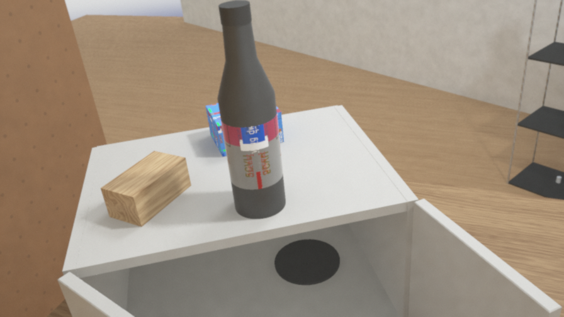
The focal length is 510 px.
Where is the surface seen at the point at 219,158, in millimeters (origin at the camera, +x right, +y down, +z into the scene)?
(-85, 0, 703)

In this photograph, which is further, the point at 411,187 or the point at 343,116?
the point at 411,187

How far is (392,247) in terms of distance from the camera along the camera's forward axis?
2.162 ft

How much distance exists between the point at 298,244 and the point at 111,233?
333mm

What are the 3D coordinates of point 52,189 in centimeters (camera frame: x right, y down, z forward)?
(-51.6, 7.0, 115.2)

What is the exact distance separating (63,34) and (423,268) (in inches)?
36.48

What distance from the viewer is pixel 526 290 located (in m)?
0.448

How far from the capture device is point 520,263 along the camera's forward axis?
30.10 inches

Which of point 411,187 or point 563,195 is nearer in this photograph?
point 411,187

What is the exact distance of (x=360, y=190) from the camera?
23.87 inches

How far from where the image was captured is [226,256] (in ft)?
2.681

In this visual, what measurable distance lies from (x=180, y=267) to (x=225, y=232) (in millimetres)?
280

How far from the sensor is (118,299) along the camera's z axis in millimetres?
694

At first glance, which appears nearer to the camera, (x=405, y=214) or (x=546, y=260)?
(x=405, y=214)

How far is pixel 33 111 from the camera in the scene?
1078 millimetres

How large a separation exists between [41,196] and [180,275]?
0.513 metres

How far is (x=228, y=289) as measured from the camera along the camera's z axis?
75.4 cm
